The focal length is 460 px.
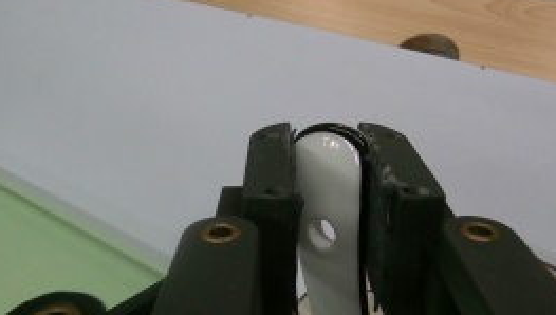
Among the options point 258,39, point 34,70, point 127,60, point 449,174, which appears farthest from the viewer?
point 34,70

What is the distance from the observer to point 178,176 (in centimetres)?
32.6

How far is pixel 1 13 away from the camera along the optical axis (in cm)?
53.7

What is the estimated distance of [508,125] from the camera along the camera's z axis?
0.912ft

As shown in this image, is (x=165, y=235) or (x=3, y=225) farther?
(x=3, y=225)

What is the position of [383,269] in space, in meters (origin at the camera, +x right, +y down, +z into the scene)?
(0.020, 0.021, 0.083)

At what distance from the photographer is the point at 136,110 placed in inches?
14.92

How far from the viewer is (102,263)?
0.978ft

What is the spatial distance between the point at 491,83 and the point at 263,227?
26.9cm

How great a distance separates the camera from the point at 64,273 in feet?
0.990

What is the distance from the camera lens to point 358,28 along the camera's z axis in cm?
39.3

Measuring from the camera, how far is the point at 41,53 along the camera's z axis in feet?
1.538

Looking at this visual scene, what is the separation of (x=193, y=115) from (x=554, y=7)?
290 mm

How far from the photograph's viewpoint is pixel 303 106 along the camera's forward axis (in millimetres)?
331

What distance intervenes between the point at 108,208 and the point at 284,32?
194mm

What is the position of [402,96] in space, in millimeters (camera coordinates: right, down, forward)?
(85, -42, 312)

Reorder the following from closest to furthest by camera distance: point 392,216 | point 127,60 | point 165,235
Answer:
point 392,216
point 165,235
point 127,60

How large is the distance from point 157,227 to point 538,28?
0.313m

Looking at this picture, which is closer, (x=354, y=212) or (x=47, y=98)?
(x=354, y=212)

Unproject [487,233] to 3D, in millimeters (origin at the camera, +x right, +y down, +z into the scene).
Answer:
(35, 13, 75)

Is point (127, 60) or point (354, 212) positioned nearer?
point (354, 212)

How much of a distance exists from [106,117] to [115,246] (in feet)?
0.440

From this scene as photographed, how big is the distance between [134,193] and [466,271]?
294 millimetres
